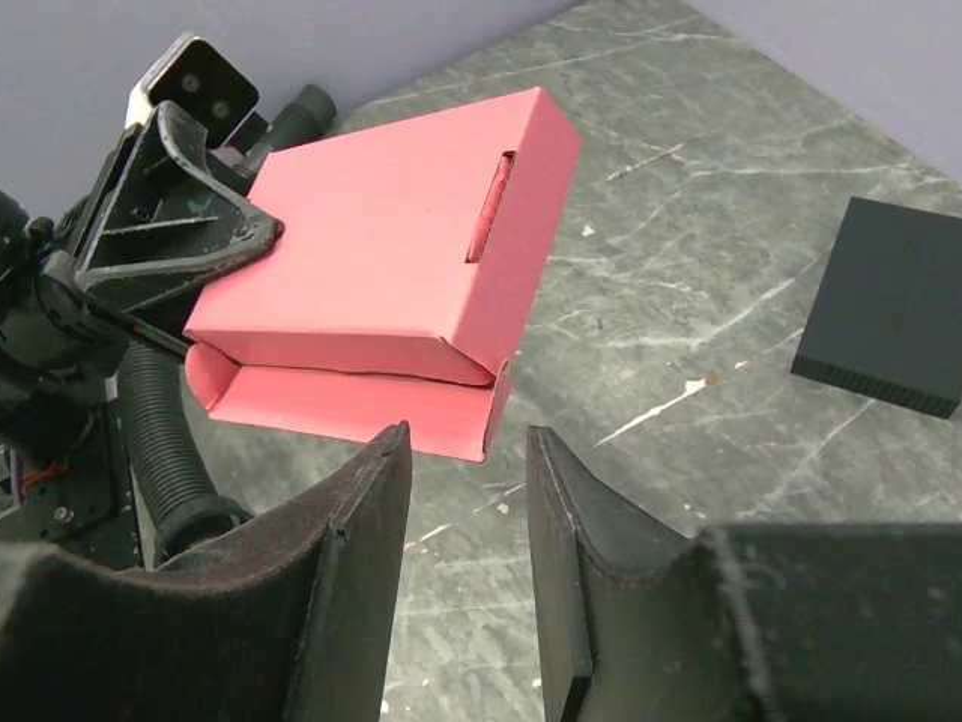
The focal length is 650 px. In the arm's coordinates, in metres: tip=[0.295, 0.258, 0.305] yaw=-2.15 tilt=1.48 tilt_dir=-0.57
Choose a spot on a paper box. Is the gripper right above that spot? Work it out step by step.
Paper box: pixel (356, 337)
Where the gripper would land: (577, 669)
Gap right in the image ~ -0.034 m
Gap up in the image ~ 0.037 m
Image right, in the arm's axes = (cos(yaw), sin(yaw)) = (cos(-2.15), sin(-2.15)) = (-0.547, -0.837)
Image up, in the arm's axes = (-sin(yaw), cos(yaw)) = (0.837, -0.547)
Move = gap right * image right + gap up * image up = -0.034 * (-0.547, -0.837) + 0.037 * (0.837, -0.547) = (0.050, 0.008) m
Goal = tip + move = (0.295, 0.258) + (0.050, 0.008) = (0.345, 0.266) m
Length of the move = sqrt(0.050**2 + 0.008**2) = 0.051 m
Lined up (within 0.02 m)? 0.051 >= 0.02, so no
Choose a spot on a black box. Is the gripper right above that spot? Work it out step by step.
Black box: pixel (887, 339)
Where the gripper would land: (577, 669)
Gap right in the image ~ 0.226 m
Gap up in the image ~ 0.191 m
Image right, in the arm's axes = (cos(yaw), sin(yaw)) = (cos(-2.15), sin(-2.15)) = (-0.547, -0.837)
Image up, in the arm's axes = (-sin(yaw), cos(yaw)) = (0.837, -0.547)
Move = gap right * image right + gap up * image up = 0.226 * (-0.547, -0.837) + 0.191 * (0.837, -0.547) = (0.036, -0.294) m
Goal = tip + move = (0.295, 0.258) + (0.036, -0.294) = (0.331, -0.036) m
Length of the move = sqrt(0.036**2 + (-0.294)**2) = 0.296 m
Lined up (within 0.02 m)? 0.296 >= 0.02, so no
